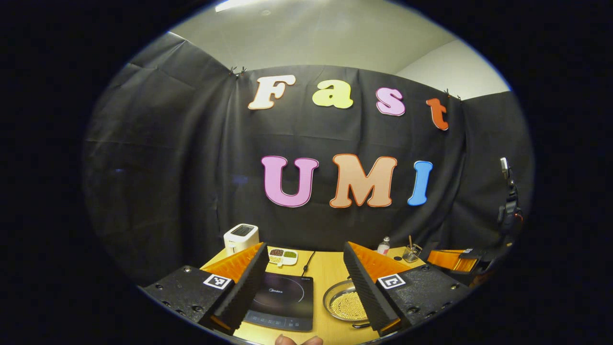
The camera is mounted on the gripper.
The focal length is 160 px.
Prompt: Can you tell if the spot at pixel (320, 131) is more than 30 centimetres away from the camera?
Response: Yes

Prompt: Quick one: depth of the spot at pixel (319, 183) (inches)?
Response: About 28.8 inches.

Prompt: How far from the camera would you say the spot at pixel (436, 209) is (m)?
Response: I'd estimate 0.660 metres.

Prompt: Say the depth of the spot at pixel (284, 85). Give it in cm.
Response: It's about 73.9 centimetres away.

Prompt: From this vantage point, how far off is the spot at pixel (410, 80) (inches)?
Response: Roughly 24.9 inches from the viewpoint.

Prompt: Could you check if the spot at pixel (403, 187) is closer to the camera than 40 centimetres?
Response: No

